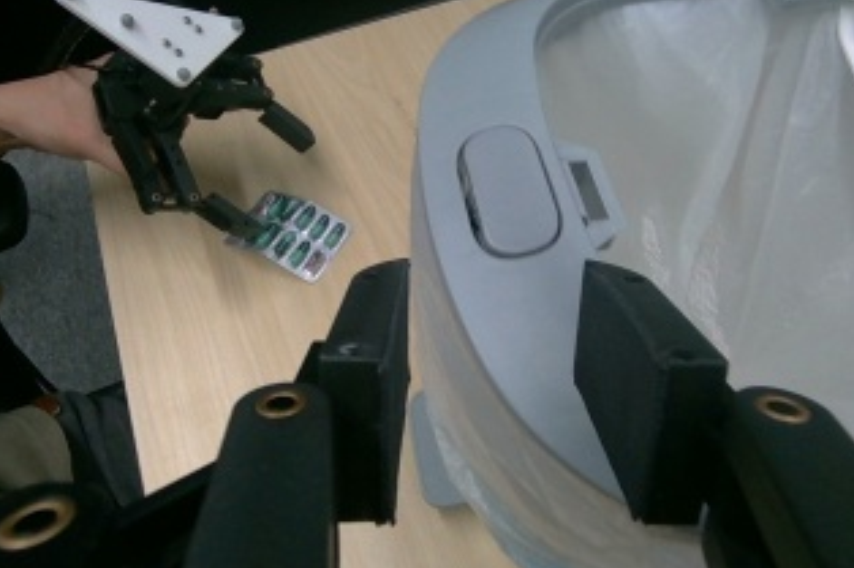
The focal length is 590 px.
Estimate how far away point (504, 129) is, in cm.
15.8
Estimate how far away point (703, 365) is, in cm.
6.8
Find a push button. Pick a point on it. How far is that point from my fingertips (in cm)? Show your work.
Where the fingertips would meet: at (483, 297), depth ~ 11.2 cm
Push button: at (507, 191), depth ~ 14.7 cm
Forward = object depth - fingertip depth = 14.7 - 11.2 = 3.5 cm
Right of the fingertips ~ 0.9 cm
Down from the fingertips ~ -2.4 cm
Distance = sqrt(forward**2 + right**2 + down**2) = sqrt(3.5**2 + 0.9**2 + (-2.4)**2) = 4.3 cm
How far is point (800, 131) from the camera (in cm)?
22.5
